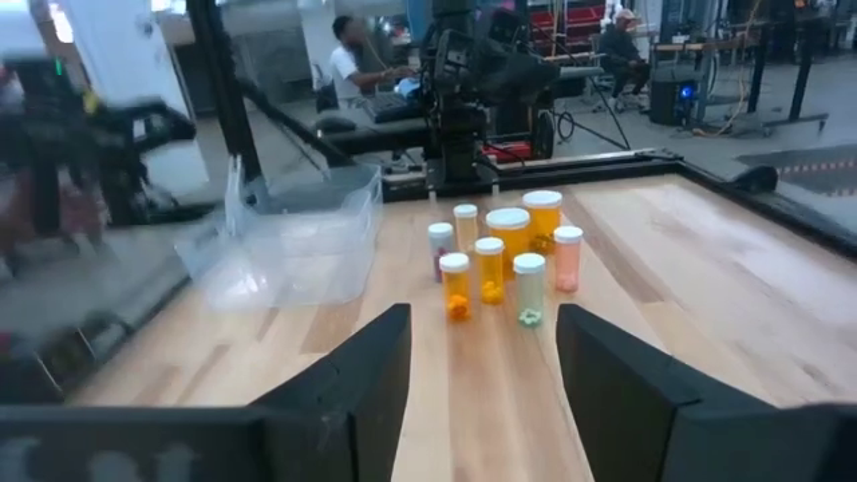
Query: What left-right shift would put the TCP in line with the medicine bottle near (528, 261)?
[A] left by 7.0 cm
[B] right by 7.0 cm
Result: B
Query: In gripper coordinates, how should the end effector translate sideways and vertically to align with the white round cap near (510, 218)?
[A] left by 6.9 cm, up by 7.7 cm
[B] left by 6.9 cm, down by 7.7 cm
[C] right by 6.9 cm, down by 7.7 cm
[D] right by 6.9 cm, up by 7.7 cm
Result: C
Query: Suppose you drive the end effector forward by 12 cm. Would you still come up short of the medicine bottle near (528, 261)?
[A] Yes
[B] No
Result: A
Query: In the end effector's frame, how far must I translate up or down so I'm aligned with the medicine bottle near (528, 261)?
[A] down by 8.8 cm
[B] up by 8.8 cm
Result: A
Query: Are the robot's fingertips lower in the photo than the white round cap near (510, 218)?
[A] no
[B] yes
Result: B
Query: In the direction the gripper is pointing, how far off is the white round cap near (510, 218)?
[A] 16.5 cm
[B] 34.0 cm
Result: B
